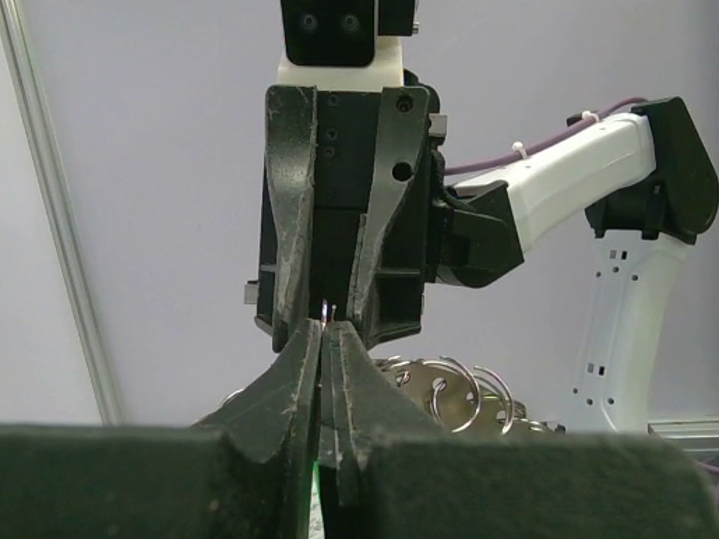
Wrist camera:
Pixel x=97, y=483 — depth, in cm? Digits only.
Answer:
3.0
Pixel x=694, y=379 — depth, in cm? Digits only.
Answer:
77.8
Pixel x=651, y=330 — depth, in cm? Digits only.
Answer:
48.0
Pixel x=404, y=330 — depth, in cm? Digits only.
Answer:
22.2
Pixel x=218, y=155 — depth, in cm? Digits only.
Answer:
84.6
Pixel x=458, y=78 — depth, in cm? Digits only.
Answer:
75.6
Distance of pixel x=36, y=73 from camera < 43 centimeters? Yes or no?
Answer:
No.
